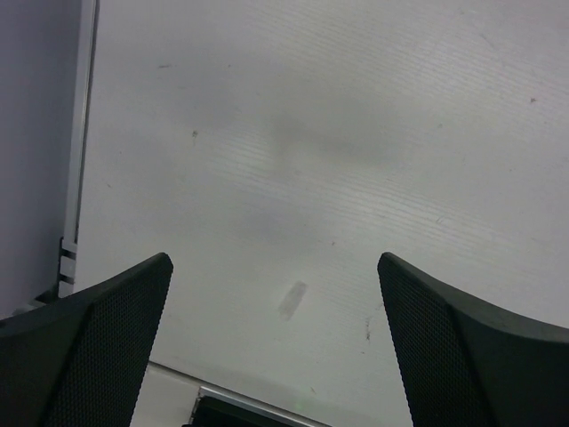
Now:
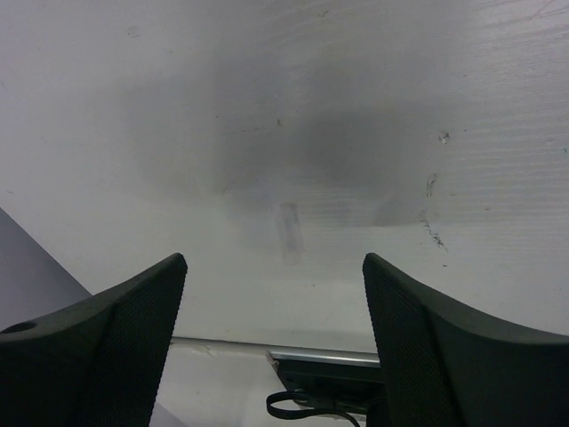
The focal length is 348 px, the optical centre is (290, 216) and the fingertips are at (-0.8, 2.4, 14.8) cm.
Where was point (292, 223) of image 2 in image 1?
[294, 295]
